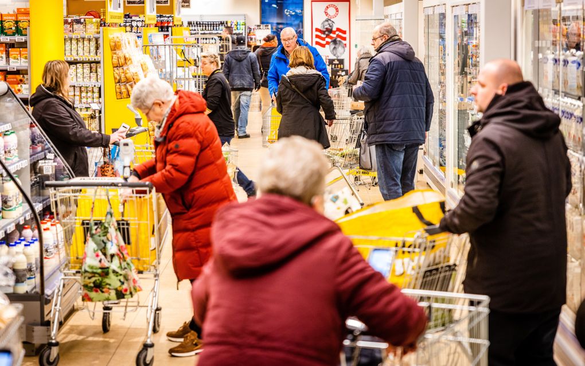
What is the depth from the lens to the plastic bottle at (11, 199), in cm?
499.6
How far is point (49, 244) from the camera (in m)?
5.172
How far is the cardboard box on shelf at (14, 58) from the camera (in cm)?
1049.2
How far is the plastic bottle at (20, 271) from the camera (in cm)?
468.8
